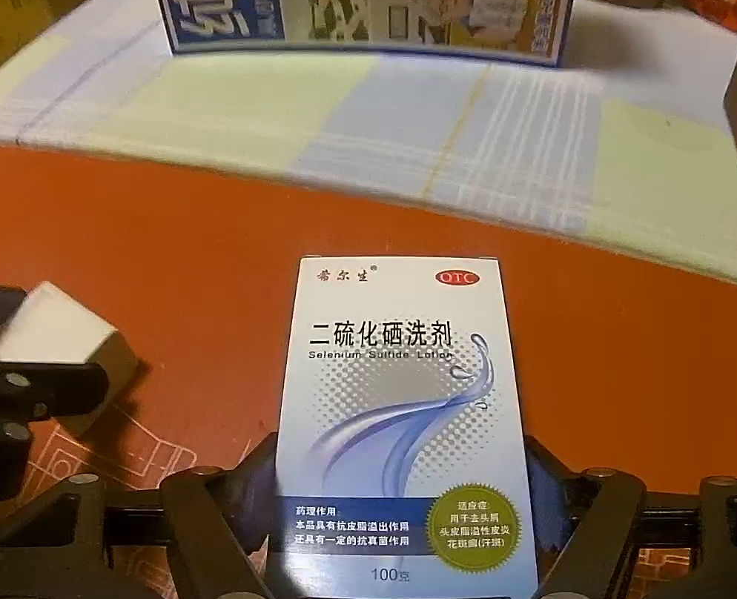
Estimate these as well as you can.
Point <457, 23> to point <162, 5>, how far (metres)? Approx. 0.203 m.
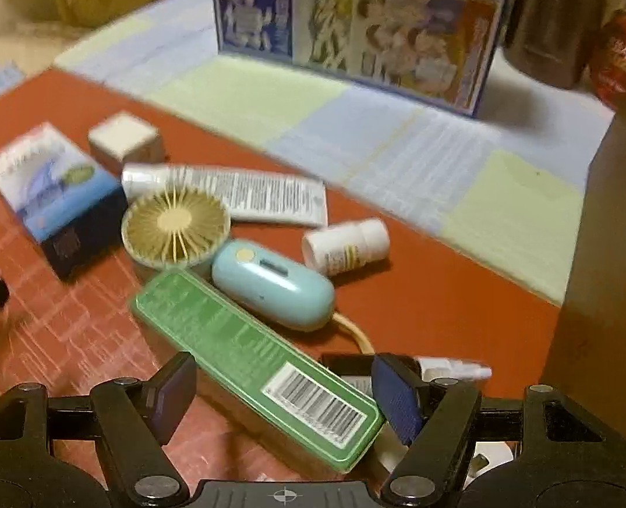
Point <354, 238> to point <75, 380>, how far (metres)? Approx. 0.174 m.
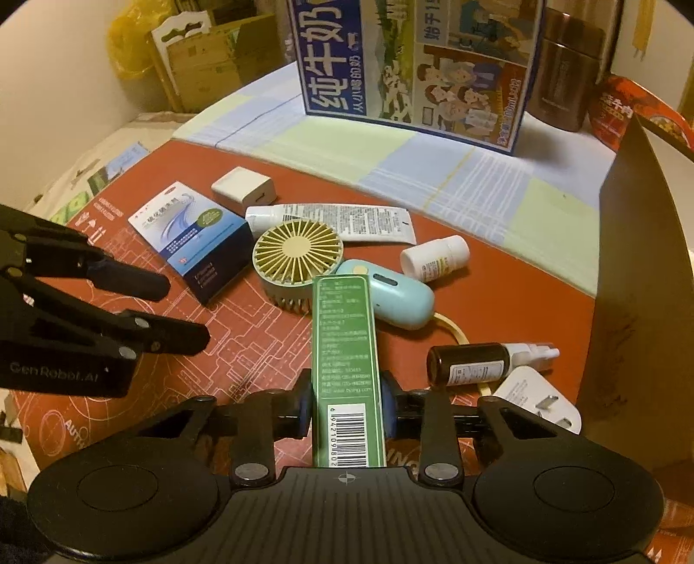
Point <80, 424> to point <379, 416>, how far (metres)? Approx. 0.237 m.
